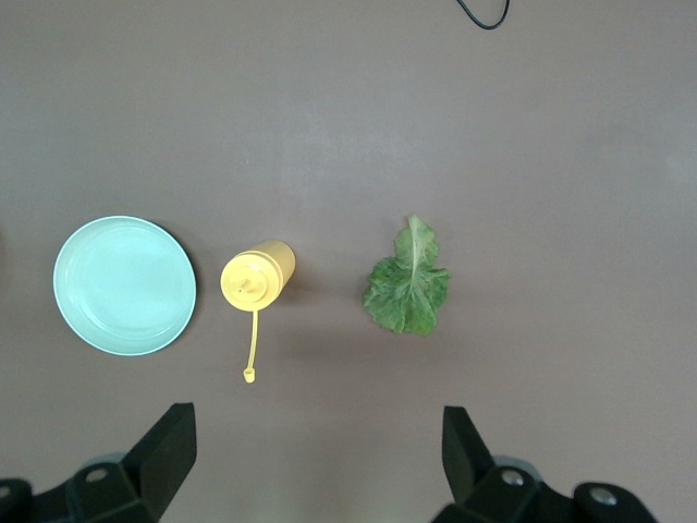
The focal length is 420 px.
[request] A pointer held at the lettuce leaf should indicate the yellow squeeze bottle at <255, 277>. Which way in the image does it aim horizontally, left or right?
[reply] Left.
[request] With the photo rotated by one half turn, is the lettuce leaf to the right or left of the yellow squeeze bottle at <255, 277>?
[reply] Left.
